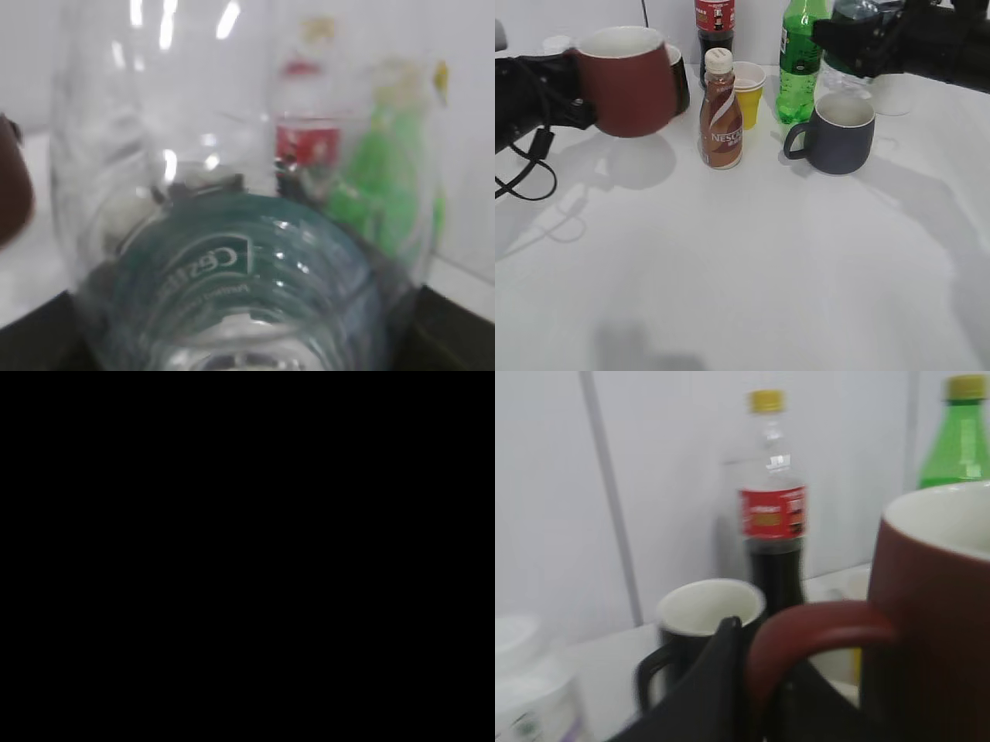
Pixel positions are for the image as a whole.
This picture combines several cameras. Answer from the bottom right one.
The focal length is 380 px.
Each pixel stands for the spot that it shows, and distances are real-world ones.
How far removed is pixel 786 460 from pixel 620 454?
0.157 m

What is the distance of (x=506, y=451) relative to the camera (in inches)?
12.75

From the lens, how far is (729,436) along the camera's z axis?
40.7cm

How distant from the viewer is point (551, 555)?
0.365 meters

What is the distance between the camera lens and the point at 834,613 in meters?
0.086

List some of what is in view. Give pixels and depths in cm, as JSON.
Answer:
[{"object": "black mug", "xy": [700, 622], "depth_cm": 31.6}]

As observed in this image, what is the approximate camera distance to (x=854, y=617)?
8.6cm

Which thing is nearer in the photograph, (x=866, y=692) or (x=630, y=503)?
(x=866, y=692)

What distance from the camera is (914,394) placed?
498 millimetres

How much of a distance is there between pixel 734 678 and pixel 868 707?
47mm

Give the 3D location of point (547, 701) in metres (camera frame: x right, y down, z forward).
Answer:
(-0.102, 0.083, 0.201)

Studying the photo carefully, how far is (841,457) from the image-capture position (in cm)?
47.8

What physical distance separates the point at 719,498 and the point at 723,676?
0.351 meters

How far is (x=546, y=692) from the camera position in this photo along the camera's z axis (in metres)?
0.201

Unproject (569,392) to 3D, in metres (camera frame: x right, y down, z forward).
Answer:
(-0.150, -0.130, 0.331)

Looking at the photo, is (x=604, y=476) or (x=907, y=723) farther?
(x=604, y=476)

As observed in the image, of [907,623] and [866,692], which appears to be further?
[866,692]

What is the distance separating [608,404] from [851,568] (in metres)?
0.376
